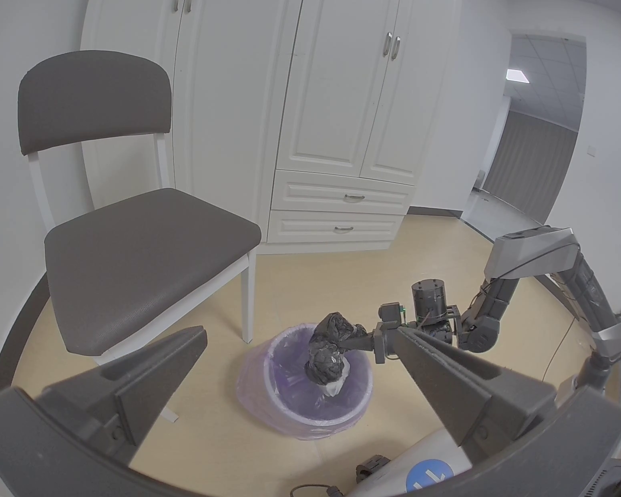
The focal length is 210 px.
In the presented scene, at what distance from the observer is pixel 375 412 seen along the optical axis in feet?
1.74

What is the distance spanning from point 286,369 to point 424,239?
1.52 meters

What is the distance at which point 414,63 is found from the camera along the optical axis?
2.132 feet

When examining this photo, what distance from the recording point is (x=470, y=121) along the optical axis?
1.49 m

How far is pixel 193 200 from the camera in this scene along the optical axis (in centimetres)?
45.8

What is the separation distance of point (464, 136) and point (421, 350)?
2383 millimetres

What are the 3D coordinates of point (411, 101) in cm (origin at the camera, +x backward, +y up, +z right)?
(-76.3, 66.4, 48.0)

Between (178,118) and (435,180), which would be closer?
(178,118)

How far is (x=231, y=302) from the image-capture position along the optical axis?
768mm

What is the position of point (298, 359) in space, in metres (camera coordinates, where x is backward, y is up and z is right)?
(-0.485, -0.277, -0.027)

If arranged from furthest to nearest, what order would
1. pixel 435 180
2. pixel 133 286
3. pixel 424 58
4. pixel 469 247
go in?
pixel 435 180 > pixel 469 247 > pixel 424 58 > pixel 133 286

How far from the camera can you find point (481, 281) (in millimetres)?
1227

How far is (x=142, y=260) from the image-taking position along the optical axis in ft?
0.89

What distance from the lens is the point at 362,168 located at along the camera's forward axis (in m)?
0.91

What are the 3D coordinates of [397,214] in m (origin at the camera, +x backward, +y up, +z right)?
(-1.151, 0.191, 0.507)

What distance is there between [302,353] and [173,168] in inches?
30.13

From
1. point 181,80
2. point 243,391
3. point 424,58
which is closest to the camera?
point 243,391

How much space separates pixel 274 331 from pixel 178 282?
51.7cm

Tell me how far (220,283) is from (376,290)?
0.80m

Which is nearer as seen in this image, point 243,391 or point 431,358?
point 431,358

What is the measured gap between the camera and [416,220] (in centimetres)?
187.2

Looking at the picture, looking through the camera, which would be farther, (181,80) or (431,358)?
(181,80)

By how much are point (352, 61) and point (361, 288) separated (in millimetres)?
980
